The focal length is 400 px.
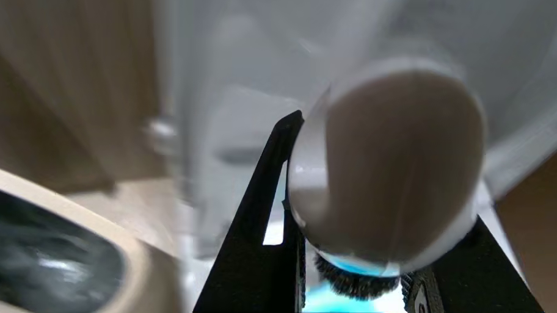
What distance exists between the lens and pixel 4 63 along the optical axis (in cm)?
50.2

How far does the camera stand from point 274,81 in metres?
0.211

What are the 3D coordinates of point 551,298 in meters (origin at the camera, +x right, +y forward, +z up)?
(0.480, 0.661, -0.251)

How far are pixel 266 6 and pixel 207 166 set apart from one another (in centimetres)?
12.6

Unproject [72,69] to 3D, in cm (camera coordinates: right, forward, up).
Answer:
(-26.8, 53.8, 11.4)

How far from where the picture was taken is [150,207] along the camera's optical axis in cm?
84.5

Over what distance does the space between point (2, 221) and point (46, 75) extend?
0.669 feet

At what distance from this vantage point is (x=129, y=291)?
48.7cm

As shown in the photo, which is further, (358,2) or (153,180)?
(153,180)

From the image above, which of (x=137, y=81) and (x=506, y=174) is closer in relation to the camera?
(x=506, y=174)

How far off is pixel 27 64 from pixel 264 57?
17.45 inches

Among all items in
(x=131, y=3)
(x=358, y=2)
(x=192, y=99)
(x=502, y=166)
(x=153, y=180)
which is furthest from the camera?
(x=153, y=180)

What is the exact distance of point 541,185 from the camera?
0.658 metres

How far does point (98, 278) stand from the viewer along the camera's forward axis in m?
0.521

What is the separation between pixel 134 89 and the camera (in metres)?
0.603

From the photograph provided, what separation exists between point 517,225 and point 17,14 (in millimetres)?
833

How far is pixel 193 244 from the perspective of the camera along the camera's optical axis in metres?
0.384

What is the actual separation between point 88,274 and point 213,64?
44.6 cm

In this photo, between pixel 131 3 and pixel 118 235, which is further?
pixel 118 235

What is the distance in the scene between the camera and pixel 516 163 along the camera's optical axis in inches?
15.71

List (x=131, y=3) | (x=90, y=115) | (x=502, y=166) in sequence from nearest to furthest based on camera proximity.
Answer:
(x=502, y=166)
(x=131, y=3)
(x=90, y=115)

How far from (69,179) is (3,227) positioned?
23.3 cm

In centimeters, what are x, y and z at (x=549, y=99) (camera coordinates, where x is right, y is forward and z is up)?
(23.4, 32.2, 4.9)
